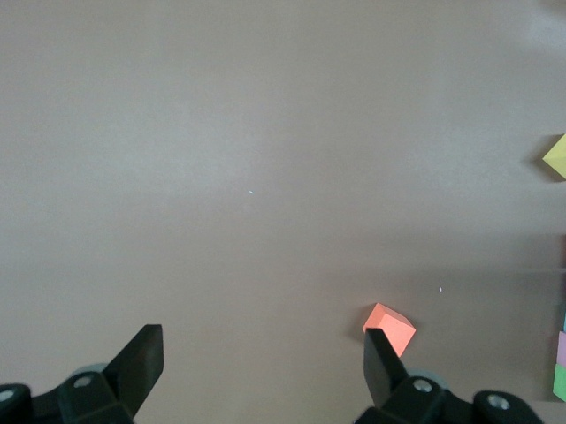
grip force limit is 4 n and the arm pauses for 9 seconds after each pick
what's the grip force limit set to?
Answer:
the grip force limit is 4 n.
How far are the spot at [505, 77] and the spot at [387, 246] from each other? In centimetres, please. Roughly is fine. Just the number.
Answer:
37
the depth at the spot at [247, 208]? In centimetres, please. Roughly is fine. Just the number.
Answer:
65
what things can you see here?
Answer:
gripper fingers and some colored blocks
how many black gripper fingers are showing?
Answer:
there are two of them.
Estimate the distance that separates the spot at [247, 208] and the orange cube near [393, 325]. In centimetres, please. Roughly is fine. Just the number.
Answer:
33
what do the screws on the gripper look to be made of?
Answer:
shiny metal
